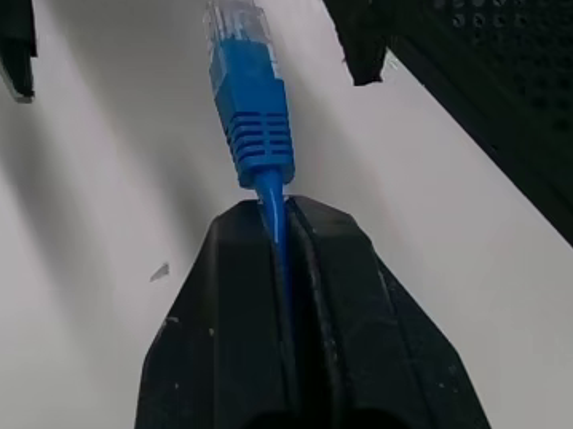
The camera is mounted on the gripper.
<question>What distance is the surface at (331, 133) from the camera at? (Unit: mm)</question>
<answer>222</answer>
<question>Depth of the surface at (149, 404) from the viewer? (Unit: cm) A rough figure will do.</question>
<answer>6</answer>
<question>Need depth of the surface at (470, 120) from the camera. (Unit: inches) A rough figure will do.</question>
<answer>10</answer>
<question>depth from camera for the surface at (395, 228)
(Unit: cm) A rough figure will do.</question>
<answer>21</answer>
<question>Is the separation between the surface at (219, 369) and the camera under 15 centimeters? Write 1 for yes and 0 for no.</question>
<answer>1</answer>
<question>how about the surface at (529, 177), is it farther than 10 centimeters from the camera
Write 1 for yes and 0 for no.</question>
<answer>1</answer>
